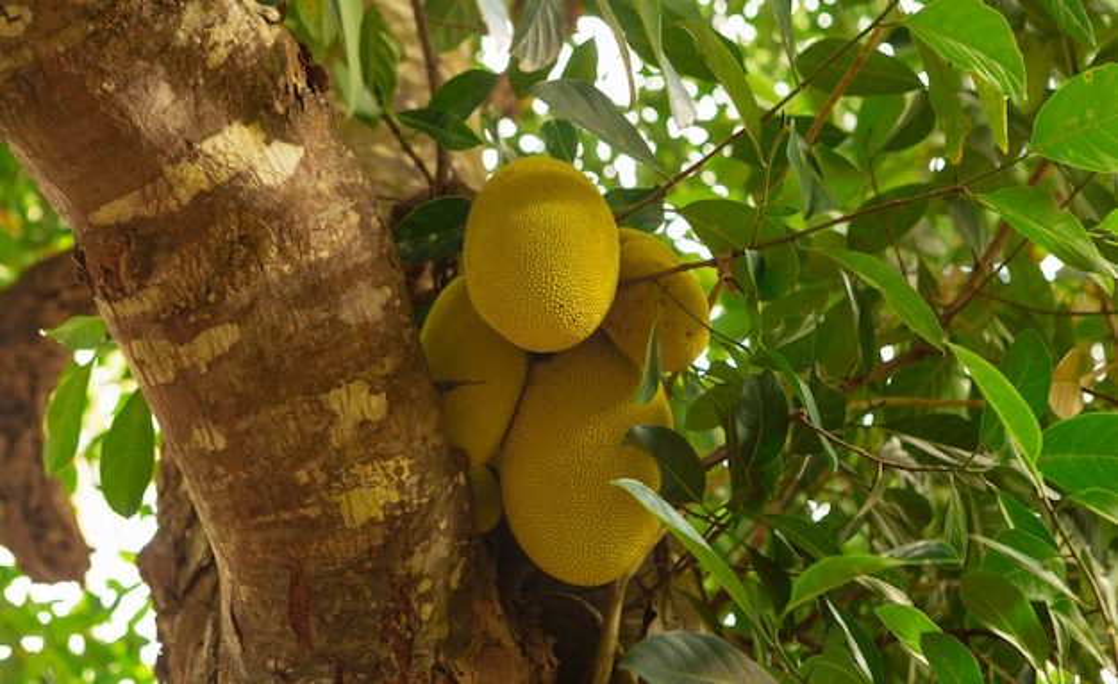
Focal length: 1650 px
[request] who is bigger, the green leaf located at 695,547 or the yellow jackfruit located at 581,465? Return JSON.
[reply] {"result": "yellow jackfruit"}
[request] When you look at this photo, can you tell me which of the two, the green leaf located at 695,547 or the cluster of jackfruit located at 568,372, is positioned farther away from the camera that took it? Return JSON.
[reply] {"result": "cluster of jackfruit"}
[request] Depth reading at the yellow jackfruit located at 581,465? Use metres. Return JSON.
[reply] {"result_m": 2.23}
